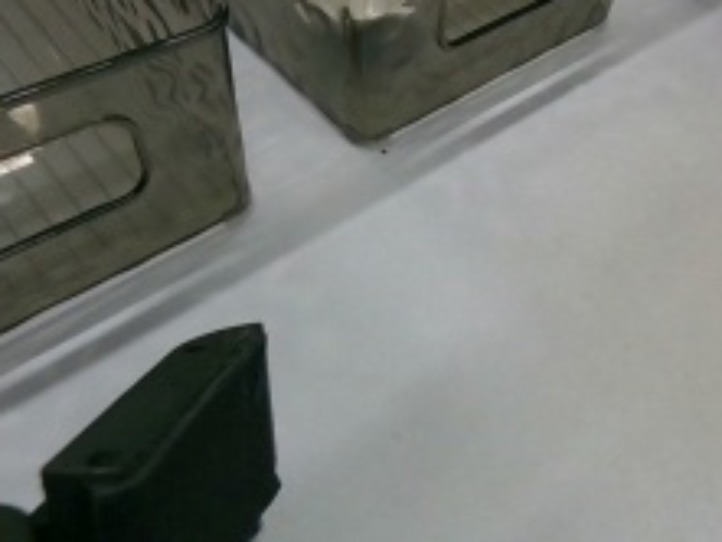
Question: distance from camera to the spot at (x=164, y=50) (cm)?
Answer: 19.3 centimetres.

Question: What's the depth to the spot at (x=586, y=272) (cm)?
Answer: 24.5 centimetres.

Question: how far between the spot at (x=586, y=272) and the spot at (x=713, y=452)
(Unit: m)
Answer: 0.075 metres.

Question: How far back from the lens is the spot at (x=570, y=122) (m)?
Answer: 0.289 metres.

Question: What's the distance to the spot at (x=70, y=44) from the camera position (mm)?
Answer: 307 millimetres.

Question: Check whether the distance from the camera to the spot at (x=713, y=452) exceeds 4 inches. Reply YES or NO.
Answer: YES.

